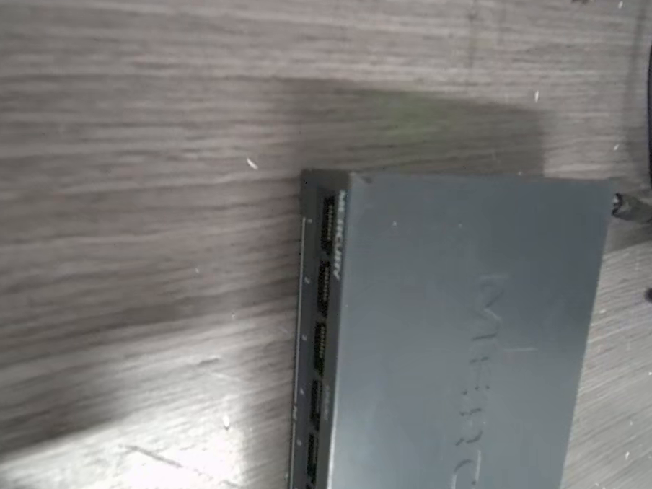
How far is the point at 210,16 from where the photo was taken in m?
0.107

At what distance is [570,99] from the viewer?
182 millimetres

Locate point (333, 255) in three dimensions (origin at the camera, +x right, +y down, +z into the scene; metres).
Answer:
(0.001, 0.003, 0.108)

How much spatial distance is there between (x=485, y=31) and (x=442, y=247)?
0.069 metres

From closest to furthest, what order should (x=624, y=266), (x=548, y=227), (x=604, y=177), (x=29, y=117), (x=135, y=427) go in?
(x=29, y=117)
(x=135, y=427)
(x=548, y=227)
(x=604, y=177)
(x=624, y=266)

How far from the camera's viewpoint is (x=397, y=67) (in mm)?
138

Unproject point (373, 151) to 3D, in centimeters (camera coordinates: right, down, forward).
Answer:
(1.2, -2.3, 13.7)

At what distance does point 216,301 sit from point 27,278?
0.138ft

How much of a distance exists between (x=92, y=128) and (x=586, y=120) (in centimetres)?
17.0

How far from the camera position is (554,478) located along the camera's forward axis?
17.2 cm

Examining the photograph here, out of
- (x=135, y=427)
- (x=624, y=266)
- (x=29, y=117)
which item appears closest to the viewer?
(x=29, y=117)

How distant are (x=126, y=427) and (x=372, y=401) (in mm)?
60

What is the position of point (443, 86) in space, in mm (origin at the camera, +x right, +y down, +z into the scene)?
(33, -42, 148)

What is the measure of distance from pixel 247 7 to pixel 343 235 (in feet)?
0.172

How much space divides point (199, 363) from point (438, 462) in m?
0.072

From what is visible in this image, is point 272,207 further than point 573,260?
No

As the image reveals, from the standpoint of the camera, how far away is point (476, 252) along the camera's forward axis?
12.9 centimetres

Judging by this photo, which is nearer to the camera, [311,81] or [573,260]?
[311,81]

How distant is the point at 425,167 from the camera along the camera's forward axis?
0.491 ft

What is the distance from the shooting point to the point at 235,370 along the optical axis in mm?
123

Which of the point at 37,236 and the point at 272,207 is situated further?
the point at 272,207

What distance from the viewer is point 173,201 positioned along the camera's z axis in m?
0.107

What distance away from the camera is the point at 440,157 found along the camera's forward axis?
0.152m
